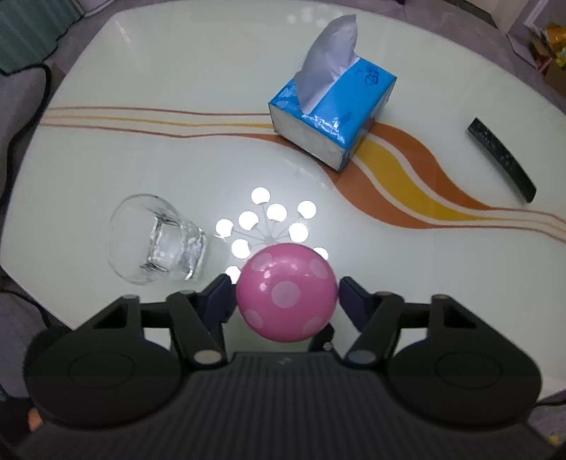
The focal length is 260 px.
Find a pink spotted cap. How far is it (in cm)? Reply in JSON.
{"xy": [286, 288], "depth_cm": 12.9}
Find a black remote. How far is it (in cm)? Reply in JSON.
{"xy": [480, 131], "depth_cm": 31.4}
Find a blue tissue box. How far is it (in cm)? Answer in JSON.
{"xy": [331, 133], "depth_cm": 24.7}
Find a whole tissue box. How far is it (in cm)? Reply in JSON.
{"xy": [325, 110], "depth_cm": 24.9}
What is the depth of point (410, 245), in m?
0.296
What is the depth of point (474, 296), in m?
0.282
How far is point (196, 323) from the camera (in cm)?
7.3
